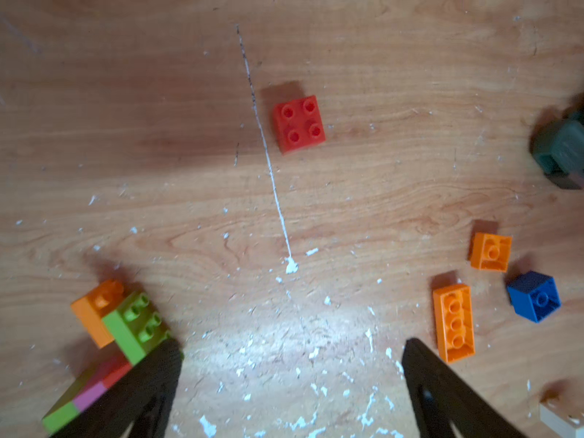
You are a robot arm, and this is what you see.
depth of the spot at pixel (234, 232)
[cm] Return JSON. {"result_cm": 19.2}
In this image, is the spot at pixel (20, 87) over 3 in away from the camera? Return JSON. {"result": true}
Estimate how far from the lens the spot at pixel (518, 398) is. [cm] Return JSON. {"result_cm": 27.3}
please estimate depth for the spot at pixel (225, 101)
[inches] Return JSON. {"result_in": 7.1}
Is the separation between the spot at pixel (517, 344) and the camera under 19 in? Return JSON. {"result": true}
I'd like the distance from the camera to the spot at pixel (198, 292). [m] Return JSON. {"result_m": 0.192}
